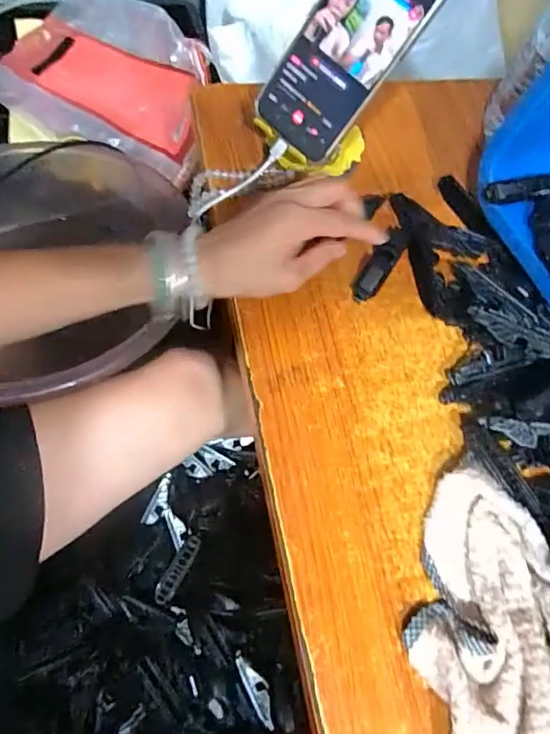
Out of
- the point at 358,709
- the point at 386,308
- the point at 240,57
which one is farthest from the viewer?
the point at 240,57

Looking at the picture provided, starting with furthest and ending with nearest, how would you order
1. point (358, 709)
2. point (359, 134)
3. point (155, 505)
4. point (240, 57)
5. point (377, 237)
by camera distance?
point (155, 505), point (240, 57), point (359, 134), point (377, 237), point (358, 709)

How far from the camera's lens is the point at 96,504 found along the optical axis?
496mm

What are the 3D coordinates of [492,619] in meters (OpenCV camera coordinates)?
(0.131, 0.146, 0.319)

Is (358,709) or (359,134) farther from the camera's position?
(359,134)

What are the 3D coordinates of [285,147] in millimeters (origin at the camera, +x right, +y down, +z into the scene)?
(10, -188, 415)

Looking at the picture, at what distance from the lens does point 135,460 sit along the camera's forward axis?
496 millimetres

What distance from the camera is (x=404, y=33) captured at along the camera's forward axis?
347 mm

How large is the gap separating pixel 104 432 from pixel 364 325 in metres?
0.256

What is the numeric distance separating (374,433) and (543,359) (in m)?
0.137

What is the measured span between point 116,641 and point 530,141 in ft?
2.055

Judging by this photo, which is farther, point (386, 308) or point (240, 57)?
point (240, 57)

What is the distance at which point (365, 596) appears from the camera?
0.332 m

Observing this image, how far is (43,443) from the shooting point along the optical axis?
478 millimetres

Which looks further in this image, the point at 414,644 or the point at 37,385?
the point at 37,385

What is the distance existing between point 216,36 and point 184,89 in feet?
0.989

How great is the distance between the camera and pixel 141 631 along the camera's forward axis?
602 millimetres

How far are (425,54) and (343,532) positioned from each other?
64.4cm

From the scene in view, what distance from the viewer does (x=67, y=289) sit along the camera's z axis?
341 millimetres

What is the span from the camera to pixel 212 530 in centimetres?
64.9

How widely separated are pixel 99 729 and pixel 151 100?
82.2cm

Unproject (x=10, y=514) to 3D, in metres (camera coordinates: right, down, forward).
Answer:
(-0.222, 0.120, 0.473)

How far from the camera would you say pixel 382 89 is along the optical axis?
1.647 ft
